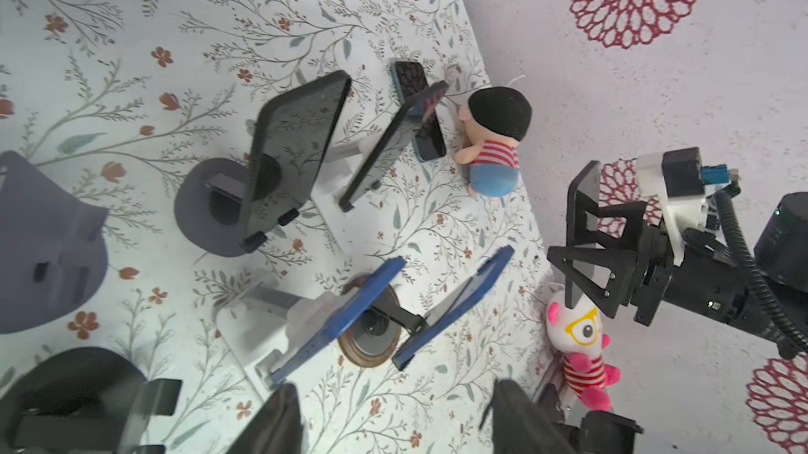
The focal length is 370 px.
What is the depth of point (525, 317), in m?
0.665
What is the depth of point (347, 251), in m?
0.418
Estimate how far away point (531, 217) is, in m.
0.762
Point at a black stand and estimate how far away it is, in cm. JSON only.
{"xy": [58, 438], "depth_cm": 21.7}
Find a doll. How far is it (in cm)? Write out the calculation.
Position in the image: (497, 111)
Edges: (486, 195), (497, 87)
Span in pixels = sqrt((497 - 486)^2 + (195 - 87)^2) = 109 px
Real span ≈ 16.7 cm
Depth = focal length * real span / span in pixels = 370 * 16.7 / 109 = 56.7 cm
